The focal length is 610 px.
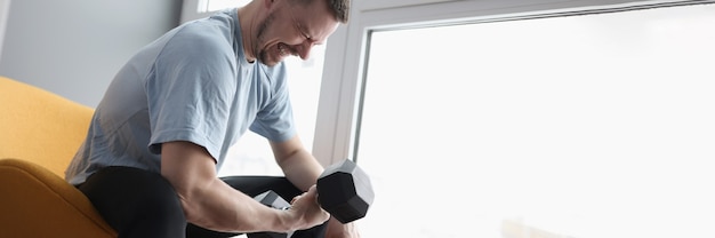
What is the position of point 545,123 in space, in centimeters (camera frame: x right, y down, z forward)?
(46, 1, 148)

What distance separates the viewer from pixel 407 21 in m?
1.72

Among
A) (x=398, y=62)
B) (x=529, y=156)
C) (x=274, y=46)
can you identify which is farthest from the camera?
(x=398, y=62)

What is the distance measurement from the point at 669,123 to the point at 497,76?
43cm

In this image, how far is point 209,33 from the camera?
3.61ft

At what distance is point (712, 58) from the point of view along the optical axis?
50.9 inches

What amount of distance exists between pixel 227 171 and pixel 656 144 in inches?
53.9

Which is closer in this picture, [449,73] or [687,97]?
[687,97]

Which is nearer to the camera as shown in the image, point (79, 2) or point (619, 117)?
point (619, 117)

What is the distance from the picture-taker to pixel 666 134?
1315mm

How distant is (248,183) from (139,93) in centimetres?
41

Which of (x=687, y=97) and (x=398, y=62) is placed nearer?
(x=687, y=97)

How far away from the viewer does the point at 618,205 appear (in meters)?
1.35

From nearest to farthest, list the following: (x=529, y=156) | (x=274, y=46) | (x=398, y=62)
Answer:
(x=274, y=46) < (x=529, y=156) < (x=398, y=62)

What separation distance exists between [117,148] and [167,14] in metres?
1.26

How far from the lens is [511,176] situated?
151 cm

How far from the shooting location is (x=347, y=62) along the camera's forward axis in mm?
1809

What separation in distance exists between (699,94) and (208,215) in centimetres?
103

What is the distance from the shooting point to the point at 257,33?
4.07 ft

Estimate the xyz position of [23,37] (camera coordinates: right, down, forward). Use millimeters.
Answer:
(-1021, -250, 1860)

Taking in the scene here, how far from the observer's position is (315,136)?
183cm

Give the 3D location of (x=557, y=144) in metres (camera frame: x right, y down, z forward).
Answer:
(0.48, 0.06, 1.45)

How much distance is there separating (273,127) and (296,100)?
48cm
